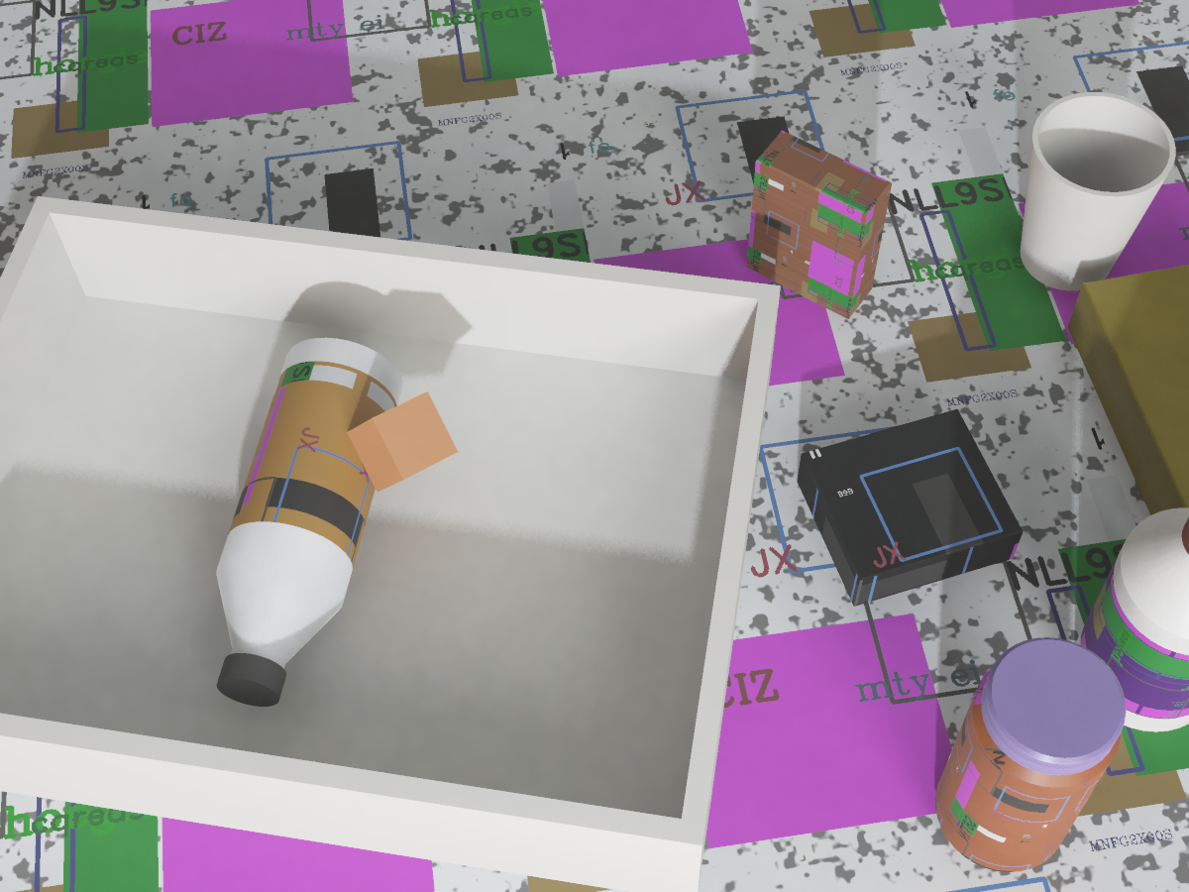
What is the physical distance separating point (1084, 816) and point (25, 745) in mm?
483

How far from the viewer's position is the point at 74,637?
0.849m

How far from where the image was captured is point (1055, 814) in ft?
2.338

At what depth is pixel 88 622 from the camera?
854mm

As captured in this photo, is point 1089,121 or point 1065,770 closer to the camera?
point 1065,770

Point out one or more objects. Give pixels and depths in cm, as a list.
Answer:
- bottle (299, 512): 81.4 cm
- jar (1029, 753): 67.4 cm

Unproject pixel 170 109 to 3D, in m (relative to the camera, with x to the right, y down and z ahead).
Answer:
(-0.261, -0.207, 1.049)

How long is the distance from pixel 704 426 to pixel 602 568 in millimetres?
102

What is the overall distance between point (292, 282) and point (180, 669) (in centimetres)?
21.9

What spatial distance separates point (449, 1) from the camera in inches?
43.16

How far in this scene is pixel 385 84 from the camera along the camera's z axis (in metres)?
1.057

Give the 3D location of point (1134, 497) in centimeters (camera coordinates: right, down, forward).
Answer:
(28.1, 2.7, 88.5)

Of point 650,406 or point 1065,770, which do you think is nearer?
point 1065,770

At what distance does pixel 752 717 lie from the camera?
82.2 cm

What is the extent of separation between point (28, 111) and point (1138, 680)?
72.9 centimetres

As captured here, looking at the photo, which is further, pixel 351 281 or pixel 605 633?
pixel 351 281

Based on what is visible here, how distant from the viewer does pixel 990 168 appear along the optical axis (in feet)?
3.313

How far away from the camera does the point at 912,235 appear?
3.226 feet
